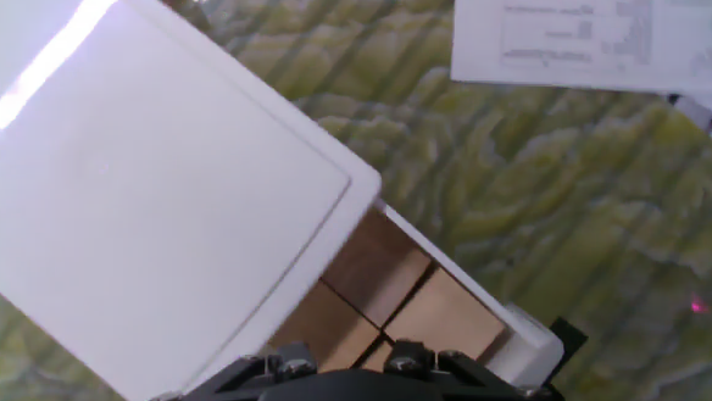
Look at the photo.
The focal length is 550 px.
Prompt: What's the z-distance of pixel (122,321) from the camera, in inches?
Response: 11.2 inches

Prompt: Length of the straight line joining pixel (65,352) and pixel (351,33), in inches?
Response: 14.6 inches

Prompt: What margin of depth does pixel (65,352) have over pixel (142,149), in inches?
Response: 7.7 inches

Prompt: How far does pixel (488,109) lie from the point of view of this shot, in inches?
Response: 18.4 inches

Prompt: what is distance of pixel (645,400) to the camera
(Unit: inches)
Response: 18.1 inches

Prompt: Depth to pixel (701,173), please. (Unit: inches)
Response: 18.1 inches

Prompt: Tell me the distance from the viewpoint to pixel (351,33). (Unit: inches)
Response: 18.7 inches

